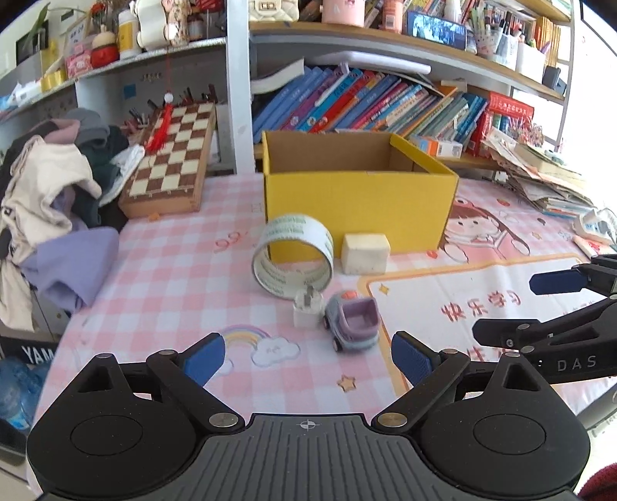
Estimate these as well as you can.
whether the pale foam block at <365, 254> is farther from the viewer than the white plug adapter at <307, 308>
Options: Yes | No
Yes

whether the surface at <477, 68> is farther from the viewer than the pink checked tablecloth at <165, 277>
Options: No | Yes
Yes

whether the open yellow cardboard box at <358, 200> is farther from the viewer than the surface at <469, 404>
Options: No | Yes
Yes

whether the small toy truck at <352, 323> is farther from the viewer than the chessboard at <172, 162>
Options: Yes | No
No

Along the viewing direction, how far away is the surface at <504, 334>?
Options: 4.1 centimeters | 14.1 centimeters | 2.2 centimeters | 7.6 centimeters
14.1 centimeters

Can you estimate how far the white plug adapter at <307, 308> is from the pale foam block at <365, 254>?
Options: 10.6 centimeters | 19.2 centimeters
10.6 centimeters

